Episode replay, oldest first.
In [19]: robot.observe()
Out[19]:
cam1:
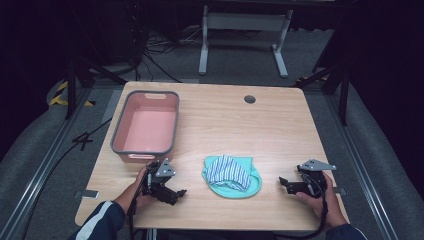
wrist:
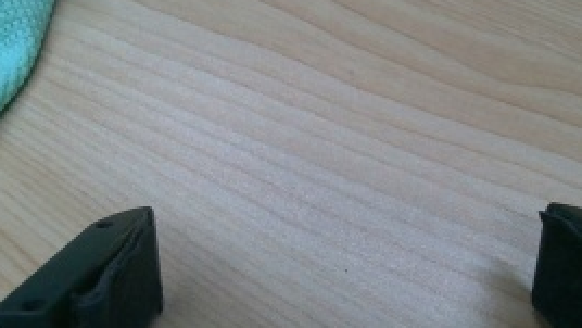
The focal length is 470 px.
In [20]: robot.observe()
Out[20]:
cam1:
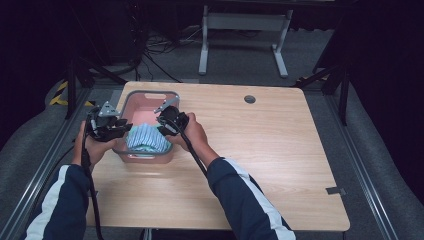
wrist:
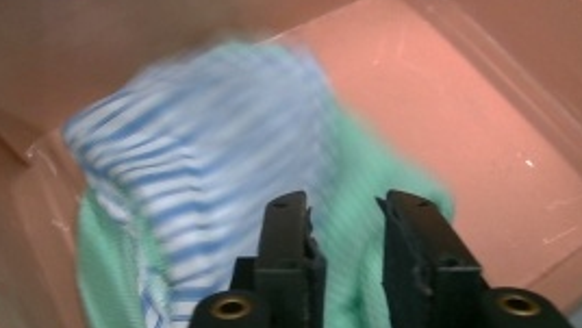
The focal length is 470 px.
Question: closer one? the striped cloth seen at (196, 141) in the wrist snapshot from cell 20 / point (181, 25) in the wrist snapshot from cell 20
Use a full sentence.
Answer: Depth-wise, of the striped cloth seen at (196, 141) in the wrist snapshot from cell 20 and point (181, 25) in the wrist snapshot from cell 20, the nearer is the striped cloth seen at (196, 141) in the wrist snapshot from cell 20.

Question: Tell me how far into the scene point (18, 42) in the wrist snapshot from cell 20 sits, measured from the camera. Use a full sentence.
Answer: Along the camera's viewing axis, point (18, 42) in the wrist snapshot from cell 20 is 186 millimetres out.

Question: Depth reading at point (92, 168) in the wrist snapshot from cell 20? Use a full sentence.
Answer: Relative to the camera, point (92, 168) in the wrist snapshot from cell 20 sits at a depth of 187 millimetres.

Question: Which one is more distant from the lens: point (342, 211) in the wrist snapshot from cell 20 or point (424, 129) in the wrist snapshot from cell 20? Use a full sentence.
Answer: Between point (342, 211) in the wrist snapshot from cell 20 and point (424, 129) in the wrist snapshot from cell 20, the more distant from the lens is point (424, 129) in the wrist snapshot from cell 20.

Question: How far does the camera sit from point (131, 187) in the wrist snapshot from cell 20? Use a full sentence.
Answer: From where the picture was taken, point (131, 187) in the wrist snapshot from cell 20 is about 176 millimetres away.

